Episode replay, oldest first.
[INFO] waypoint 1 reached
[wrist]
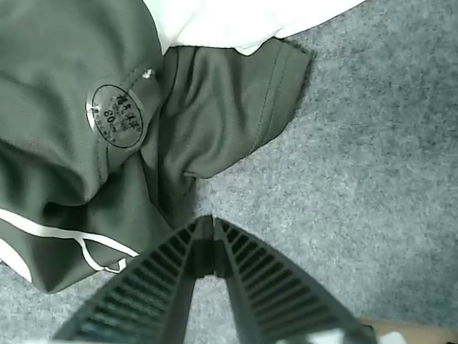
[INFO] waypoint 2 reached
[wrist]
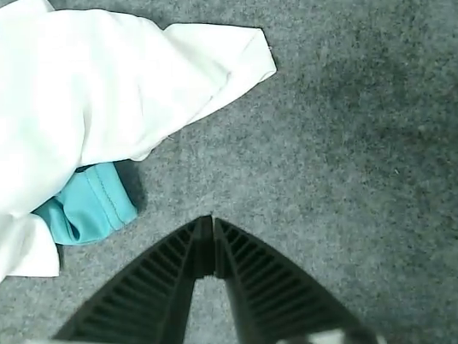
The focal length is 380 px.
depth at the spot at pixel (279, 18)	244 mm
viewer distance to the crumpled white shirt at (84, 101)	227 mm
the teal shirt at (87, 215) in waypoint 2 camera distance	247 mm
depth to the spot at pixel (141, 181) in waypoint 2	259 mm
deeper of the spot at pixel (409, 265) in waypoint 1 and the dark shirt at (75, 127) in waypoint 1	the spot at pixel (409, 265) in waypoint 1
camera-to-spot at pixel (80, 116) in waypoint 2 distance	228 mm
